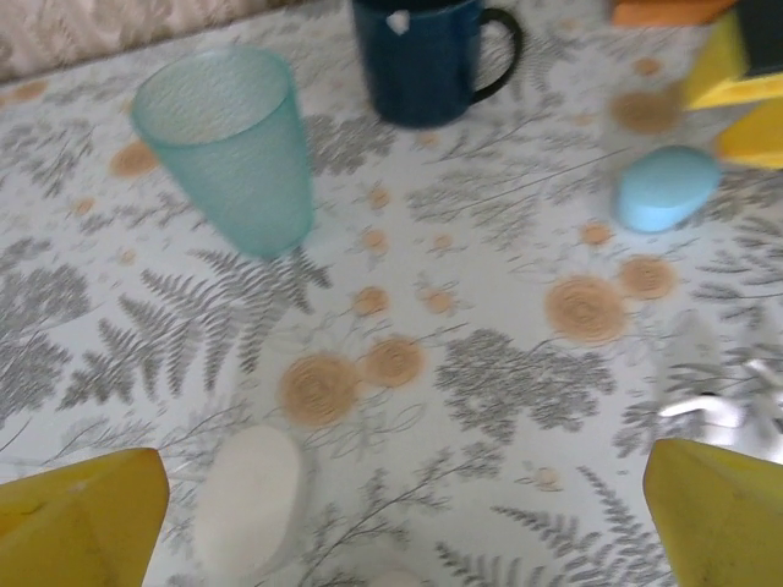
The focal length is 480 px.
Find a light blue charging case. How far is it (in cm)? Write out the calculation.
Location: (673, 180)
Edges: (617, 216), (713, 158)
Span in pixels = √((713 − 617)² + (216 − 158)²) = 112 px
Real span ≈ 6.2 cm
Distance from the camera = focal length × real span / span in pixels = 480 × 6.2 / 112 = 26.6 cm
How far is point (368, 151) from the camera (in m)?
0.34
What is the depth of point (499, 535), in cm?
20.2
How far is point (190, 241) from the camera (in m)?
0.30
